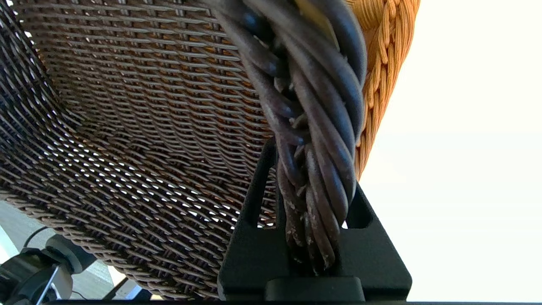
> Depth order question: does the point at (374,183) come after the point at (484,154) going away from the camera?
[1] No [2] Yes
2
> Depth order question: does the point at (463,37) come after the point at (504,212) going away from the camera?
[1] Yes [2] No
2
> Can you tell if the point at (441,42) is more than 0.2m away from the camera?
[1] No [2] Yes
2
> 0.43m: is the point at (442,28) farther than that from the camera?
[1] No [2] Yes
1
